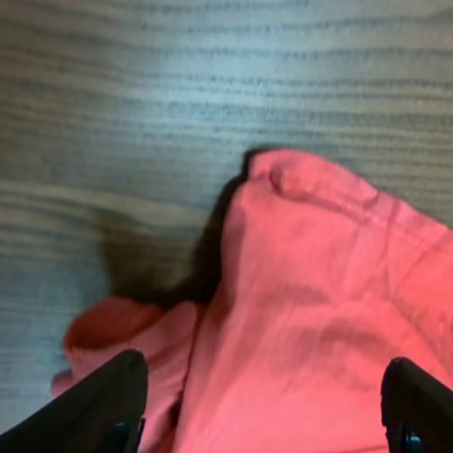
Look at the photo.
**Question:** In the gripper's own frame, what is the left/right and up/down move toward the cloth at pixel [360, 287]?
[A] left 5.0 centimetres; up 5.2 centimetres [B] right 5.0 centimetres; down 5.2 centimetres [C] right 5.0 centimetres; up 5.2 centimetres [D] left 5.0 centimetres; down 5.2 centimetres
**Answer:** [B]

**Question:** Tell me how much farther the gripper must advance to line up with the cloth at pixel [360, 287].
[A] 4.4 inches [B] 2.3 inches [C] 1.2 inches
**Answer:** [A]

